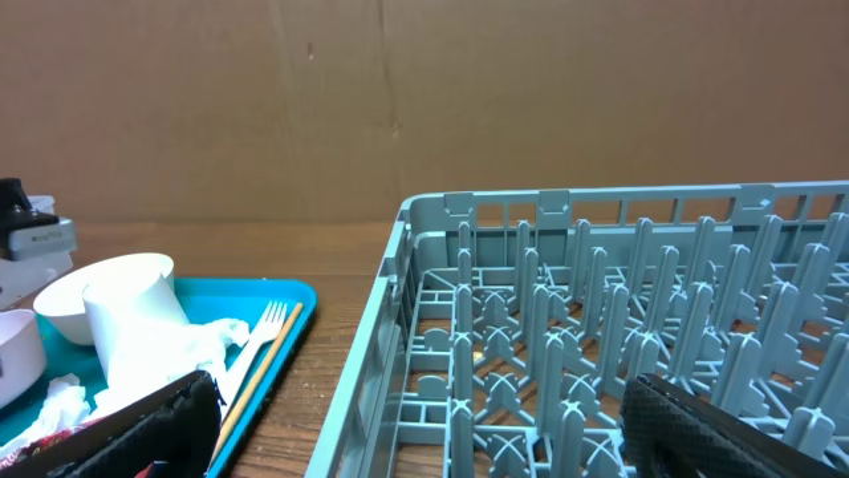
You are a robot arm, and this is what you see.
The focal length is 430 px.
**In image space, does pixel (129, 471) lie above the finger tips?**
No.

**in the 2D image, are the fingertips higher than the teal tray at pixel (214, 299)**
No.

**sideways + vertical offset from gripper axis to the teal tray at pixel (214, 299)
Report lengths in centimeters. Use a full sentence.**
To line the gripper up with the teal tray at pixel (214, 299) in its own frame, it should move 23.0cm to the left and 18.7cm down.

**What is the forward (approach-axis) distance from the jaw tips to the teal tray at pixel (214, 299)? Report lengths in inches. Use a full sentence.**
The axial distance from the jaws to the teal tray at pixel (214, 299) is 12.9in.

